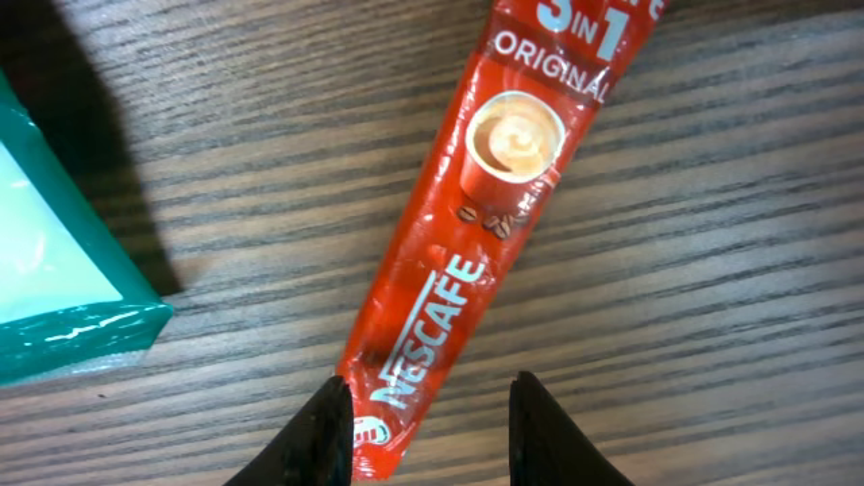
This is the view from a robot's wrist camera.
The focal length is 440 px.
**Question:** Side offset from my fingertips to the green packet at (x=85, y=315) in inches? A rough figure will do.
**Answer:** Left by 3 inches.

